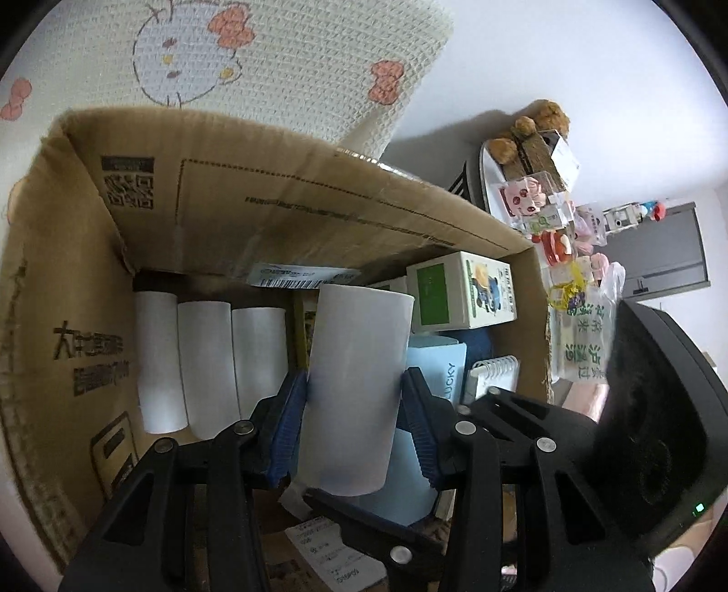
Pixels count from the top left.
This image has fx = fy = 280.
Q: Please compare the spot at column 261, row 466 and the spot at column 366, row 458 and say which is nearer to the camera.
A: spot at column 261, row 466
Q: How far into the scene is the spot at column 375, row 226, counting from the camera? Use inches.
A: 5.4
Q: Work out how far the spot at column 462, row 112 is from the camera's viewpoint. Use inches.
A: 19.1
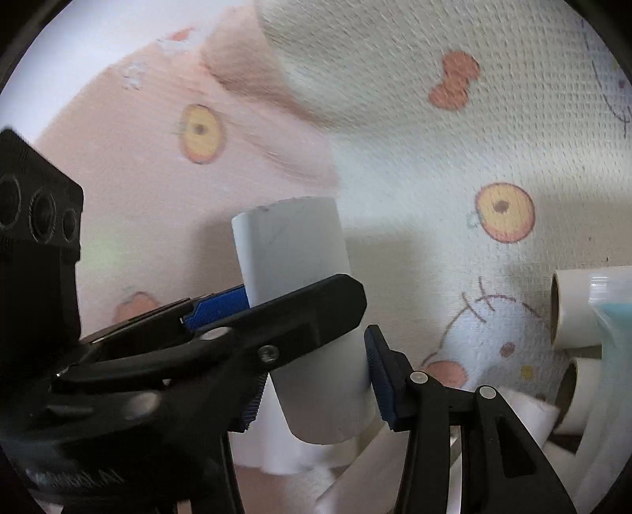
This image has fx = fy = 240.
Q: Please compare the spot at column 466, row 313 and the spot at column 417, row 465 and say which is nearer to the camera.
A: spot at column 417, row 465
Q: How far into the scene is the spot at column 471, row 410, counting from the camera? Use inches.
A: 2.4
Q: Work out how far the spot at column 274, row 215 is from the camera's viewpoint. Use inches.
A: 3.3
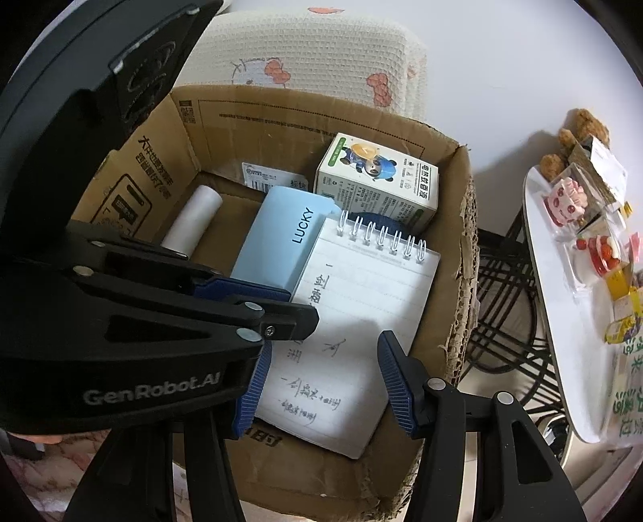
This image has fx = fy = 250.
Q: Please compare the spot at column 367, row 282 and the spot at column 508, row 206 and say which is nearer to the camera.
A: spot at column 367, row 282
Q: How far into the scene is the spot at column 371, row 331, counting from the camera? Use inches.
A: 5.1
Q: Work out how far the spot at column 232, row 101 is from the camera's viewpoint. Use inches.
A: 7.0
